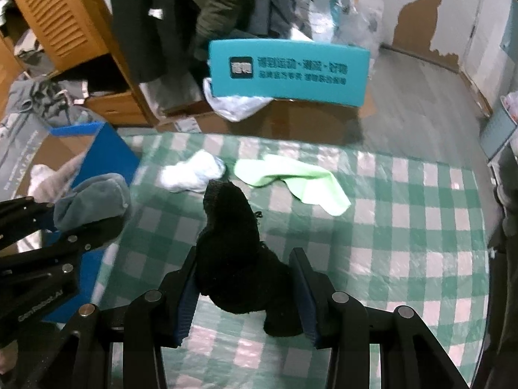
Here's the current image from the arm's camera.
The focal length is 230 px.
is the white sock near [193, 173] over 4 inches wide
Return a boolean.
false
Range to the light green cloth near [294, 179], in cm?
about 30.2 centimetres
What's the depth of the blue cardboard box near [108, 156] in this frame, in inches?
about 11.8 inches
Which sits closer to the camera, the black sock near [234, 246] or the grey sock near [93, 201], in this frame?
the black sock
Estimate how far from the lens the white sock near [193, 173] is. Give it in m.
about 0.298 metres
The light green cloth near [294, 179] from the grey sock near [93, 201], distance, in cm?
about 24.0 centimetres
